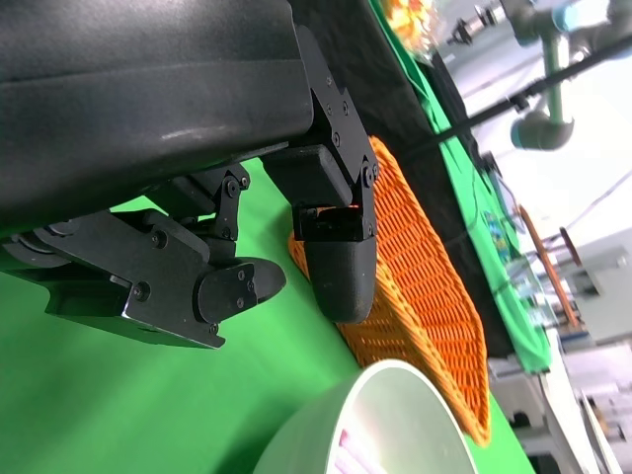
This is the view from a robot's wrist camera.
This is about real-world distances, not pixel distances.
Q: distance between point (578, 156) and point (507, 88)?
Around 17.7 inches.
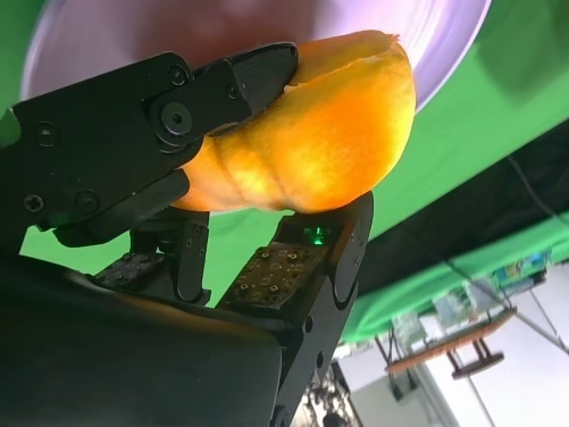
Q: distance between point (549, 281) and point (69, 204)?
Around 69.2 inches.
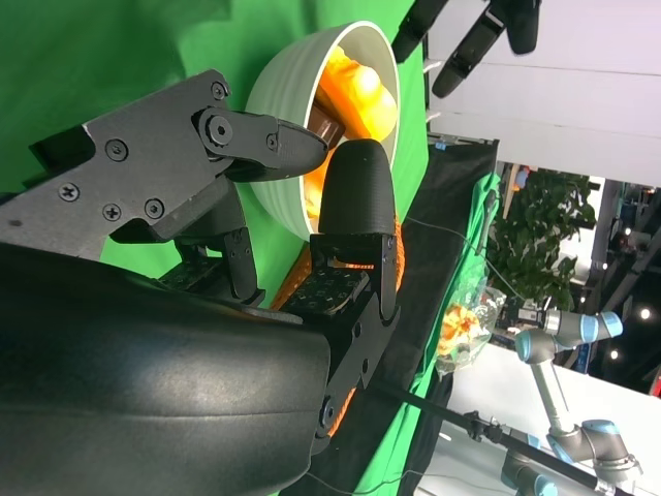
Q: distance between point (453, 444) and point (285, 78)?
Around 61.3 inches.
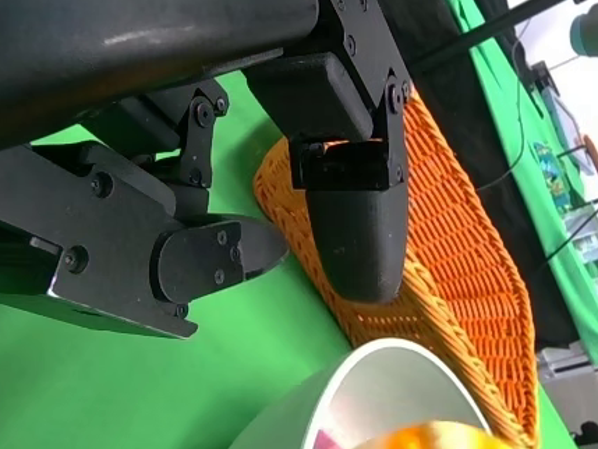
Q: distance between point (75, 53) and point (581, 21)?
Around 60.1 inches.
